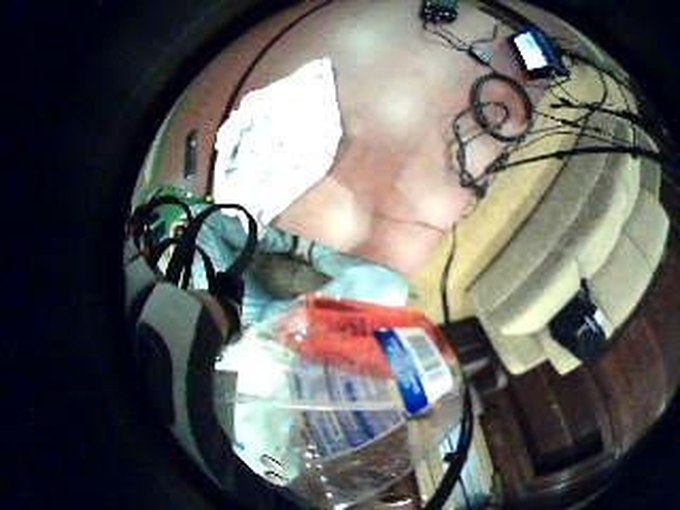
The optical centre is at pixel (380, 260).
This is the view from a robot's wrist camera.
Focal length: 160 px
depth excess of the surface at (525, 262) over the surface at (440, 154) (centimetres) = 45.4
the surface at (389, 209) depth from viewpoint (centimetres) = 32.9
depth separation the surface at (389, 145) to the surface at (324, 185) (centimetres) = 4.0
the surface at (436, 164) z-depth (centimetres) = 27.5
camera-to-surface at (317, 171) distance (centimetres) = 26.1
